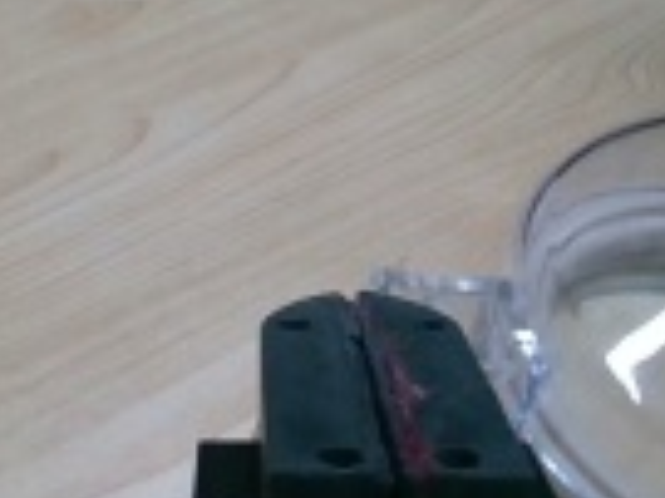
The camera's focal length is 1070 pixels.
[INFO] camera-nearest of point (263, 115) and point (243, 426): point (243, 426)
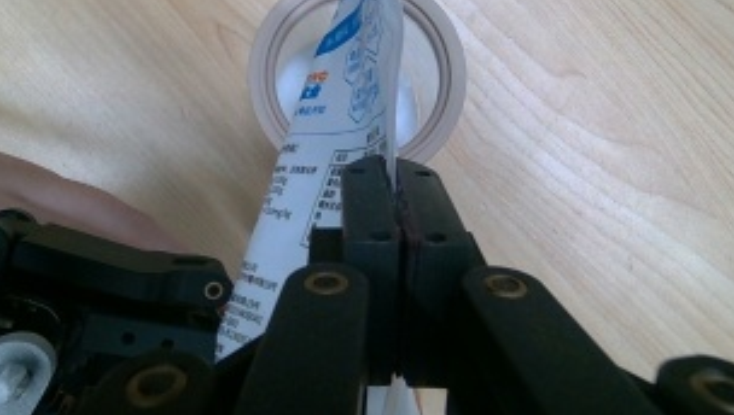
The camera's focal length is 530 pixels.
[INFO] camera-nearest of point (365, 201) and point (254, 25): point (365, 201)
